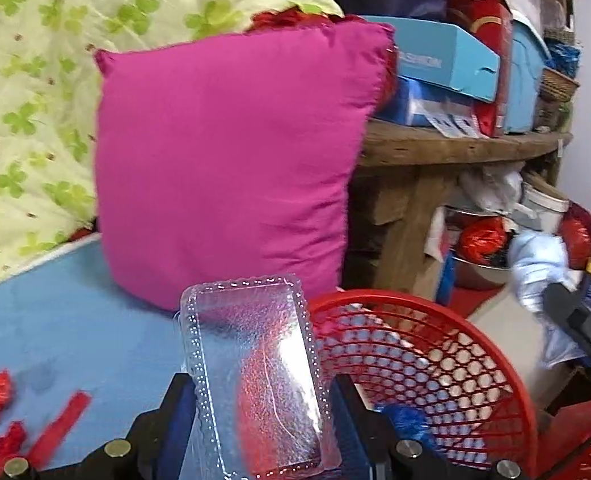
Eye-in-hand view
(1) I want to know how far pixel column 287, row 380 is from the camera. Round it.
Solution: 11 centimeters
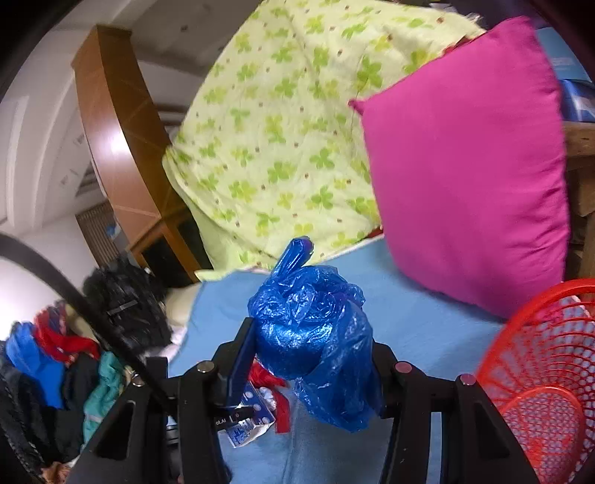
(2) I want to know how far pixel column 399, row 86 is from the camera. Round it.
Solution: 25 centimeters
